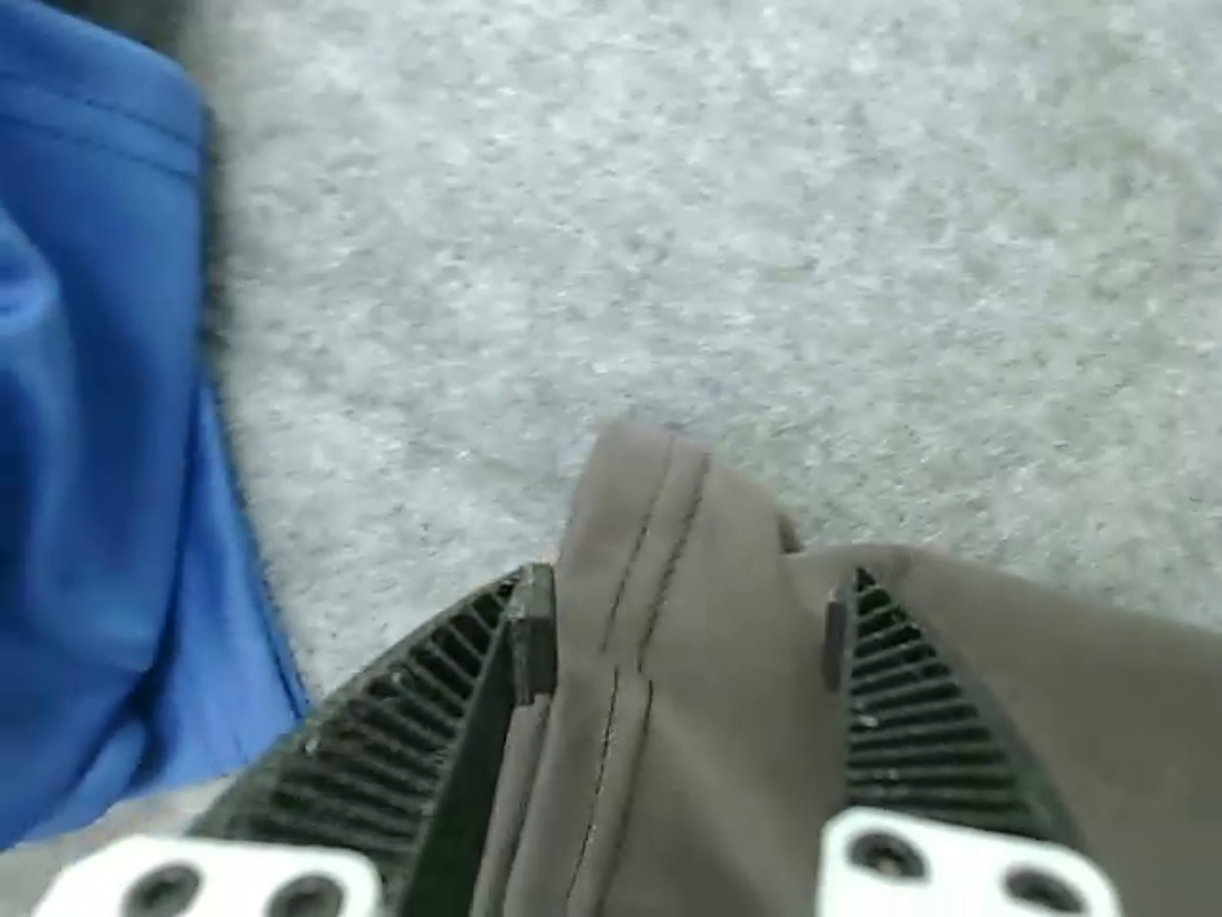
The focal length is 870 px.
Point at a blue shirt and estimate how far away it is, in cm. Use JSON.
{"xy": [96, 383], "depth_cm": 13.8}
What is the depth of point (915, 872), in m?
0.073
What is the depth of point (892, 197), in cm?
15.8
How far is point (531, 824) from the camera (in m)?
0.157
